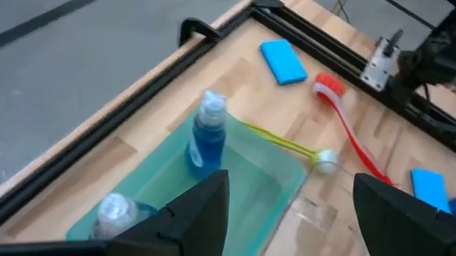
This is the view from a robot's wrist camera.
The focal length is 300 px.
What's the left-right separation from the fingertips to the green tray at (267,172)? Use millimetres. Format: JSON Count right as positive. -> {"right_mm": -13}
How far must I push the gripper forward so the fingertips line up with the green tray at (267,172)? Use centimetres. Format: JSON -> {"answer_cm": 33.6}
